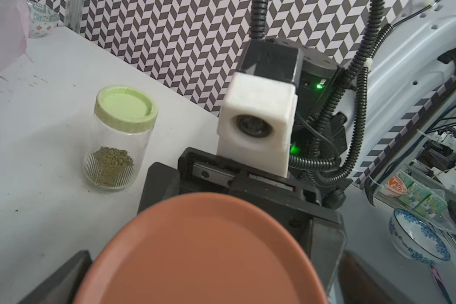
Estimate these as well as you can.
how far do I still have to push forward to be even with the pale green lid
Approximately 0.231 m.
left or right to line up w/ the pale green lid?
Left.
